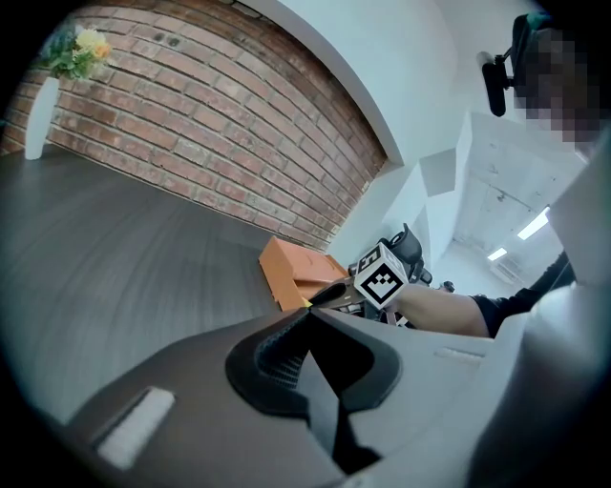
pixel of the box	(297, 276)
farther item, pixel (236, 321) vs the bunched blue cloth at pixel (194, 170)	can't see any bunched blue cloth
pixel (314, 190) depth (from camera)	61.8 cm
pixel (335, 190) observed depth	67.1 cm
